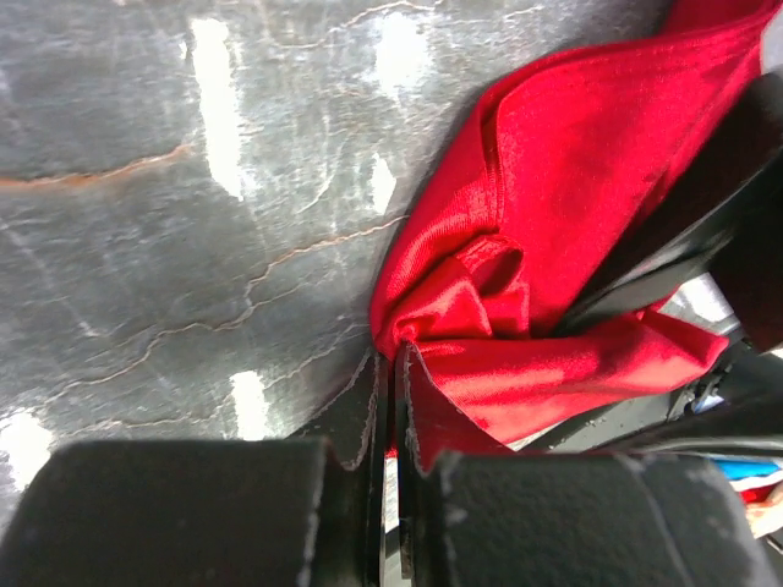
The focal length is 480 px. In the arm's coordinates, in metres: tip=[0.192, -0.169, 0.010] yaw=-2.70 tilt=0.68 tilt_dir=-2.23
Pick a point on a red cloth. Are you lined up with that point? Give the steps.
Red cloth: at (575, 146)
Going straight down, the gripper lands at: (381, 344)
Offset right in the picture ≈ 0.065 m
Offset up in the picture ≈ 0.055 m
Picture right, in the arm's axes = (cos(yaw), sin(yaw)) = (cos(-2.70), sin(-2.70)) = (-0.904, -0.427)
Picture up, in the arm's axes = (-sin(yaw), cos(yaw)) = (0.427, -0.904)
Move = offset right × picture right + offset up × picture up = 0.065 × (-0.904, -0.427) + 0.055 × (0.427, -0.904) = (-0.035, -0.077) m
New position = tip + move = (0.192, -0.169) + (-0.035, -0.077) = (0.157, -0.246) m
Distance to move = √((-0.035)² + (-0.077)²) = 0.085 m
Lined up (within 0.02 m)? 0.085 ≥ 0.02, so no
